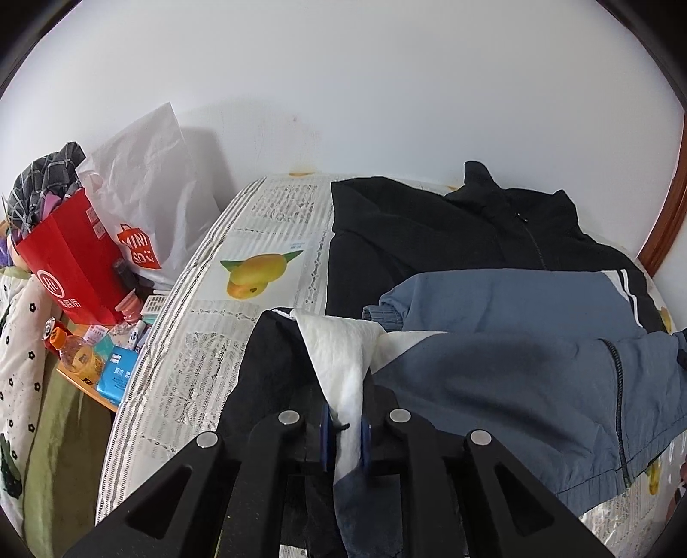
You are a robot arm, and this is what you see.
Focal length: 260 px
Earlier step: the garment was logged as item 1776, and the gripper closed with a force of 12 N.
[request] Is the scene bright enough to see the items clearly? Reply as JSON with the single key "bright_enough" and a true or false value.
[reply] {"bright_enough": true}
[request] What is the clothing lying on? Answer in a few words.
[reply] A cloth printed with text and fruit
[request] What is the depth value of the white Miniso bag at (142,202) in millimetres?
[reply] 294mm
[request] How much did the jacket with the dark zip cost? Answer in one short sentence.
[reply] The photo can't show what the jacket cost.
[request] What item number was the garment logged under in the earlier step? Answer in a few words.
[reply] Item 1776
[request] i need the depth for the spot at (258,241)
Give it in millimetres.
[reply] 272mm
